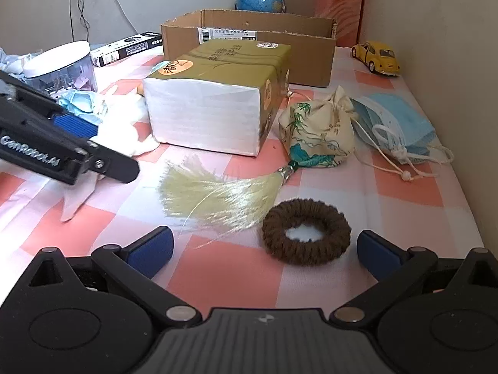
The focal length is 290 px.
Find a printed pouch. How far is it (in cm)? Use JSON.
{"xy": [318, 132], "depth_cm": 20.4}
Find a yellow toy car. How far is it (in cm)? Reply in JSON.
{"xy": [377, 57], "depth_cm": 39.8}
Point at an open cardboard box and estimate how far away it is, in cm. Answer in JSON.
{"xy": [306, 63], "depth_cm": 32.3}
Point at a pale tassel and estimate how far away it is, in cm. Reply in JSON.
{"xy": [215, 192], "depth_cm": 18.6}
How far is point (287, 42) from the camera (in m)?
0.31
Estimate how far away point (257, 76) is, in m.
0.20
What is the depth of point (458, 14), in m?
0.22
